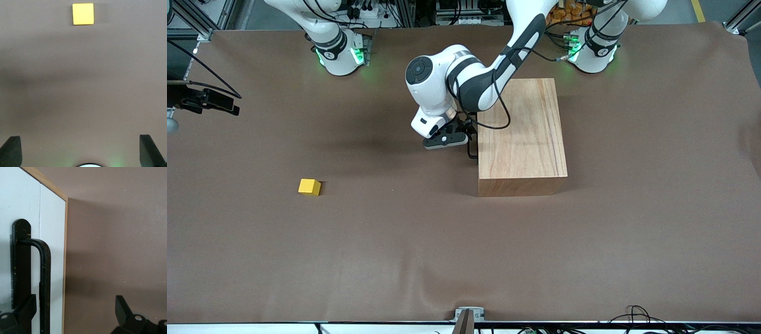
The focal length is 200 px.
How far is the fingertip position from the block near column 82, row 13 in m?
The gap between the jaw tips and the block near column 82, row 13 is about 0.386 m.
